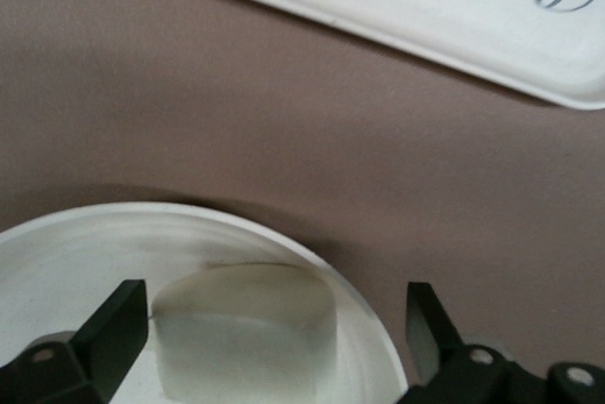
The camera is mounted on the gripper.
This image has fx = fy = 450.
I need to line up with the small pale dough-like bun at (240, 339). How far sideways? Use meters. 0.010 m left
